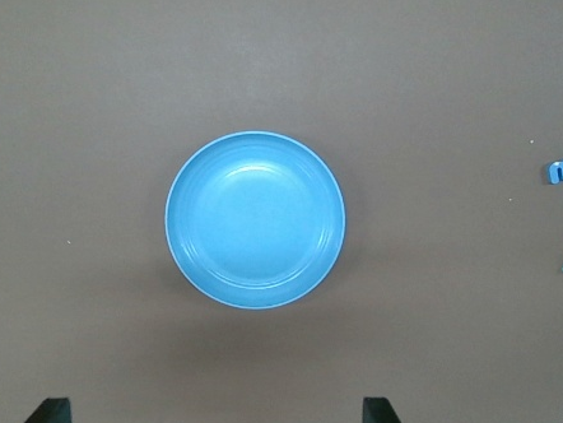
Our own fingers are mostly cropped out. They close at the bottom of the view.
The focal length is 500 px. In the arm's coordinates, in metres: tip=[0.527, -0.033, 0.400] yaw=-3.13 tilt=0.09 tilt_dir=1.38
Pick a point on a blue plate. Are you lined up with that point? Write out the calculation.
Blue plate: at (255, 207)
Going straight down, the gripper lands at: (246, 216)
Error right in the image ≈ 0.009 m
Error up in the image ≈ 0.010 m
Image right, in the arm's axes = (cos(yaw), sin(yaw)) = (cos(-3.13), sin(-3.13)) = (-1.000, -0.012)
Image up, in the arm's axes = (-sin(yaw), cos(yaw)) = (0.012, -1.000)
Move = error right × image right + error up × image up = 0.009 × (-1.000, -0.012) + 0.010 × (0.012, -1.000) = (-0.009, -0.010) m
New position = tip + move = (0.527, -0.033) + (-0.009, -0.010) = (0.518, -0.043) m
Length of the move = √((-0.009)² + (-0.010)²) = 0.013 m
Lined up (within 0.02 m)? 0.013 < 0.02, so yes
